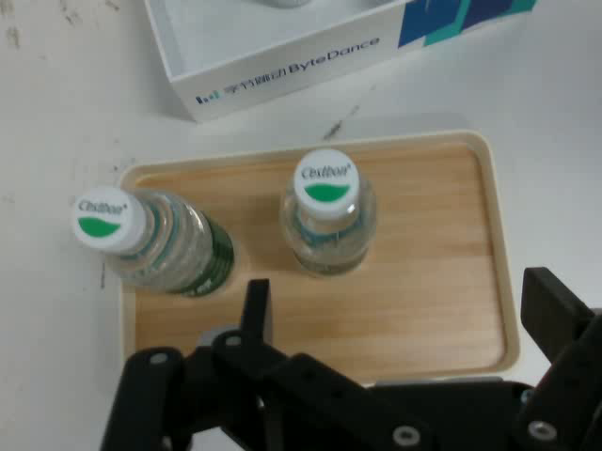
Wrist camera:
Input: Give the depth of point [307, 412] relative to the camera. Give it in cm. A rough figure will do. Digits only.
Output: 11
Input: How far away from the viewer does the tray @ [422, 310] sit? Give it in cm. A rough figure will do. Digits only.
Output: 43
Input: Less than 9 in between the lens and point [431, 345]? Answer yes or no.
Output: No
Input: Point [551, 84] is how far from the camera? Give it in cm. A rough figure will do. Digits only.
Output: 47
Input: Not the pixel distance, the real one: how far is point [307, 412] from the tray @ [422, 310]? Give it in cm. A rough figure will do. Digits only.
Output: 34
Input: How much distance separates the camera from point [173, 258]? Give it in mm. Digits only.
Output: 318
